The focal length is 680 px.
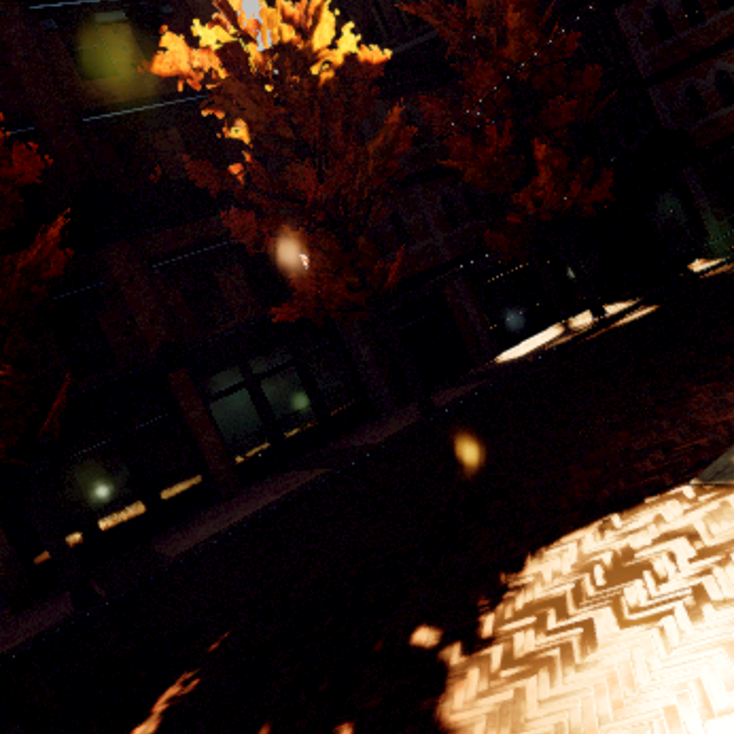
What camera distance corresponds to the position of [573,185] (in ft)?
58.9

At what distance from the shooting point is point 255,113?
14.6m

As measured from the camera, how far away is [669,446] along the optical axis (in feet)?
24.0

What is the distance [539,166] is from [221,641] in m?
15.1

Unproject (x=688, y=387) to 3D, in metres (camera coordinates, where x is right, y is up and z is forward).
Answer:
(4.43, -0.27, 9.17)

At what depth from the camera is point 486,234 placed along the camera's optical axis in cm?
2006

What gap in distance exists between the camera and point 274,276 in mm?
19223

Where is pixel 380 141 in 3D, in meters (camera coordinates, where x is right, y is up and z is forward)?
(0.33, 4.94, 14.82)

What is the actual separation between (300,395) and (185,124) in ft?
26.5

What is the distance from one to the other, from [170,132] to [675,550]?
56.3 ft

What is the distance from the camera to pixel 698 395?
8.58 meters

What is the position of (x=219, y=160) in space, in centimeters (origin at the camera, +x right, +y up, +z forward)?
(-406, 577, 1906)

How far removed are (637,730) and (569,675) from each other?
0.73 meters

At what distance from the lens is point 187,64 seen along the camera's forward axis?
44.7 feet

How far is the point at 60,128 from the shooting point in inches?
665

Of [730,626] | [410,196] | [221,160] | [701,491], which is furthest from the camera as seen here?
[410,196]

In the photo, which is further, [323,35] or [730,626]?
[323,35]

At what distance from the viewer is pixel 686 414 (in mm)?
8096

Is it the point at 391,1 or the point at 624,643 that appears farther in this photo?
the point at 391,1

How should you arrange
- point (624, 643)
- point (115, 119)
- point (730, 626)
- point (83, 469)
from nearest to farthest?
1. point (730, 626)
2. point (624, 643)
3. point (83, 469)
4. point (115, 119)

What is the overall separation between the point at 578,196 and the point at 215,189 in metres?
9.70

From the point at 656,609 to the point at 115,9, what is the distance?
19641mm
